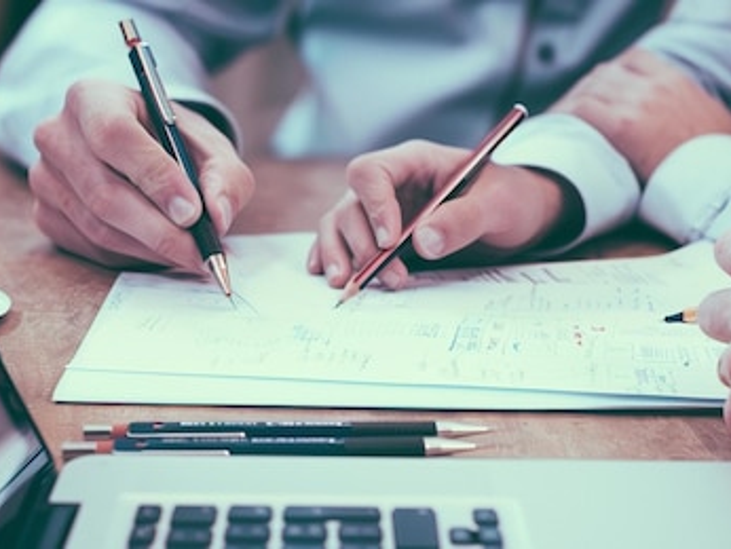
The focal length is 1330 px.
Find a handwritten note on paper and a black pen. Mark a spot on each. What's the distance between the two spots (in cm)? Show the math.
Handwritten note on paper: at (423, 324), depth ≈ 57.7 cm
Black pen: at (275, 429), depth ≈ 49.2 cm
Gap in the image plane ≈ 6.9 cm
Depth gap = 57.7 - 49.2 = 8.5 cm
Straight-line distance = √(gap in the image plane² + depth gap²) = √(6.9² + 8.5²) = 10.9 cm
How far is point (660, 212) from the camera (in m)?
0.701
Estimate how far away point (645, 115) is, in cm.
75.9
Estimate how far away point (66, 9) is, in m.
0.802
